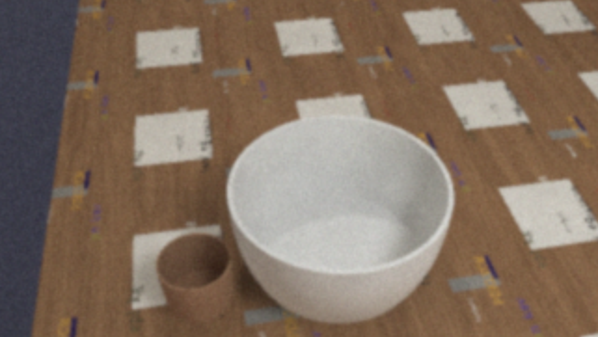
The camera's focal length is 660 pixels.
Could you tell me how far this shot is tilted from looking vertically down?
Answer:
48°
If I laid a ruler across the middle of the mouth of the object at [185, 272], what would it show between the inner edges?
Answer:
0.056m
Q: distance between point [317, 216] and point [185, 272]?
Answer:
0.132m
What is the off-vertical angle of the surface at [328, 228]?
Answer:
90°
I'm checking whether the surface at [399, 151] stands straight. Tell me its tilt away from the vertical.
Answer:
4°
